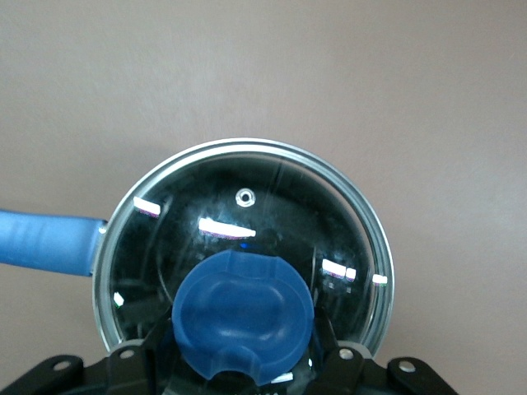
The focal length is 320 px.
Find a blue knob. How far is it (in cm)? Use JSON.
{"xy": [244, 299], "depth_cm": 13.3}
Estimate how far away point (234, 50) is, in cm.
27.9
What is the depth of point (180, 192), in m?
0.174
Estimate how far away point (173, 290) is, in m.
0.173
